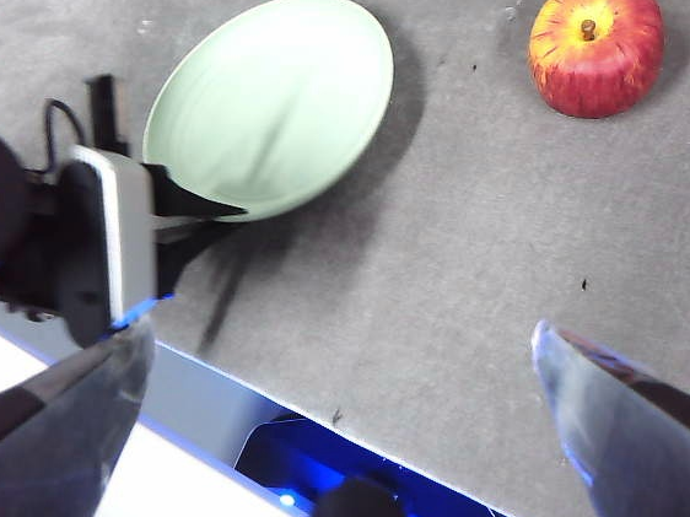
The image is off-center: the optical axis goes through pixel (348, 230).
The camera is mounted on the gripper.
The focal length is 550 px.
Q: where is the apple relative to the camera? answer as x, y, z in m, using x right, y up, z backward.
A: 0.128, 0.095, -0.288
